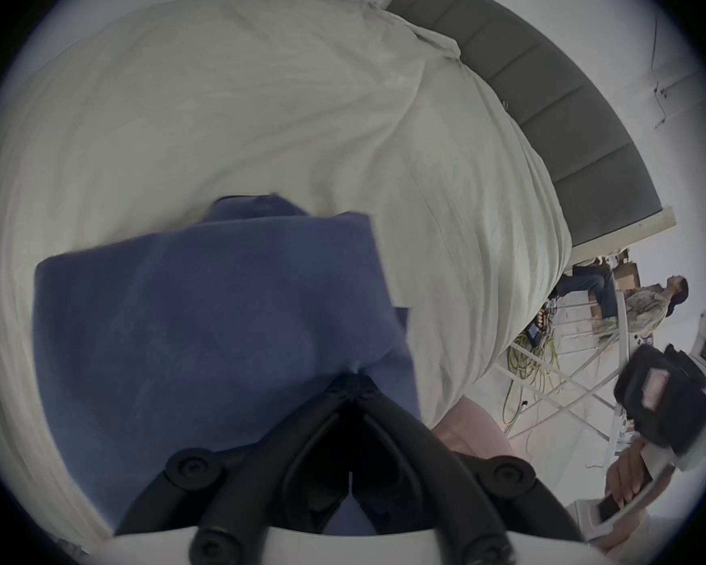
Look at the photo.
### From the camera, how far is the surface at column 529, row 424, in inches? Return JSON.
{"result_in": 45.9}

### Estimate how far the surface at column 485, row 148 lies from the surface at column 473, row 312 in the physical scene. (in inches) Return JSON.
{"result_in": 11.2}

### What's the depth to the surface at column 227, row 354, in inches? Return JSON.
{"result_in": 3.6}

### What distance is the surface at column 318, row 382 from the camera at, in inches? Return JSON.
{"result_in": 4.0}

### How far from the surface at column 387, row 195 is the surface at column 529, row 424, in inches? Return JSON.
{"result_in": 78.7}

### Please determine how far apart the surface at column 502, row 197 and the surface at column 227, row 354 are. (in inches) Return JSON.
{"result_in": 14.5}

